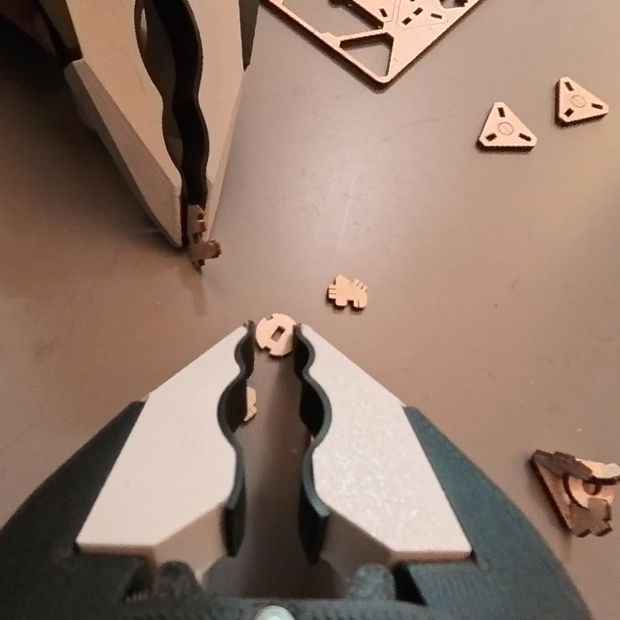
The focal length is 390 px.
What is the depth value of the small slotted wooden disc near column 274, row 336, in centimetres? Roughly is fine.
16 centimetres.
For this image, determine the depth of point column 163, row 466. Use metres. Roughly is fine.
0.07 metres.
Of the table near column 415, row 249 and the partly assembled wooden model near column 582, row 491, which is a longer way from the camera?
The table.
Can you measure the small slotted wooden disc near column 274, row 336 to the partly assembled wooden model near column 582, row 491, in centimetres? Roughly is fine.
13 centimetres.
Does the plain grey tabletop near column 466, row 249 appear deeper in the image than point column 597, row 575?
Yes.
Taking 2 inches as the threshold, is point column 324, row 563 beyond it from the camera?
Yes.
